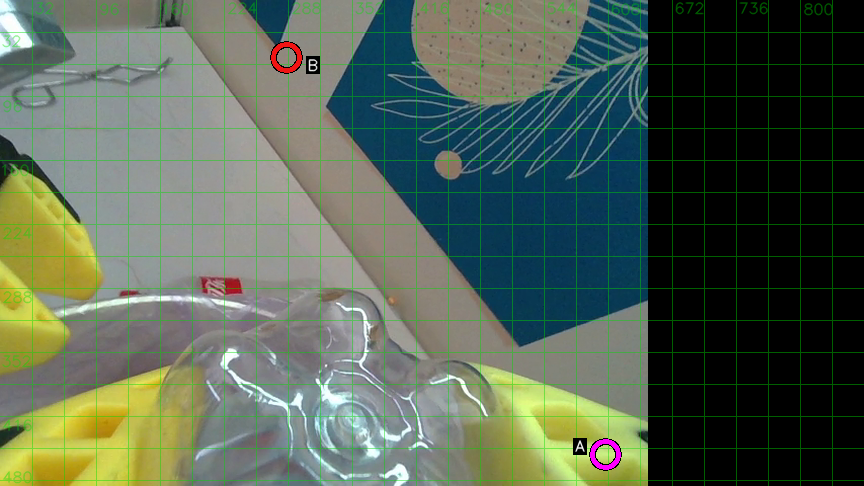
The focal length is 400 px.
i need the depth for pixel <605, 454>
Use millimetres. 58 mm
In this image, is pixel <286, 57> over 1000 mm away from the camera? no
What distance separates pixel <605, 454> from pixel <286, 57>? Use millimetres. 627 mm
